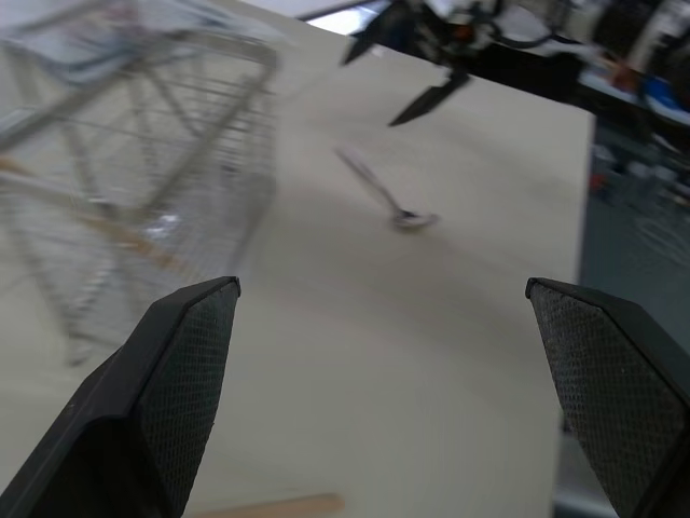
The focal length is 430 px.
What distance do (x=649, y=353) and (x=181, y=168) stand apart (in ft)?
0.65

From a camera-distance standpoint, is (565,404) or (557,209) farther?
(557,209)

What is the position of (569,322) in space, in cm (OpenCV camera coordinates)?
(4.5, 1.2, 8.5)

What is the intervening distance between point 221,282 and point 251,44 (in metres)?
0.28

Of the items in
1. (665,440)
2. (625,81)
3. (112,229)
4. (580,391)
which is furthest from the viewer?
(625,81)

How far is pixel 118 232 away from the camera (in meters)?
0.19

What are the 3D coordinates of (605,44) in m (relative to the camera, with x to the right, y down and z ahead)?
(0.226, -0.188, 0.367)

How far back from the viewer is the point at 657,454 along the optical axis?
60 millimetres

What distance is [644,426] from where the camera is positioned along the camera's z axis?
0.06 meters

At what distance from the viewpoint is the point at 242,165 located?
0.35m

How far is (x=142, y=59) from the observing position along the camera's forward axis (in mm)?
278

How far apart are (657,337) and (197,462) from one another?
0.08 meters

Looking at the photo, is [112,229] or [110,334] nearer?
[112,229]

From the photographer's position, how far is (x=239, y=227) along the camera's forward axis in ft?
1.19

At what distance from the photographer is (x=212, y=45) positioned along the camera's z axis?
317 millimetres

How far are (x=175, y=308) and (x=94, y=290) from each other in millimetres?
252

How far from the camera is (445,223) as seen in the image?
41.2 centimetres

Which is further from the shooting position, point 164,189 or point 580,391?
point 164,189

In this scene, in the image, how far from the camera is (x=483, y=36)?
377mm

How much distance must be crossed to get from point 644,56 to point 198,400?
17.11 inches

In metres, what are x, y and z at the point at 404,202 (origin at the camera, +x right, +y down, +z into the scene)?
(0.059, -0.058, 0.425)

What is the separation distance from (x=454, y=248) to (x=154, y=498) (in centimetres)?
35.3

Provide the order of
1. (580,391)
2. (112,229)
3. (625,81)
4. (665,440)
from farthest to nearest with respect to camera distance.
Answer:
(625,81) → (112,229) → (580,391) → (665,440)
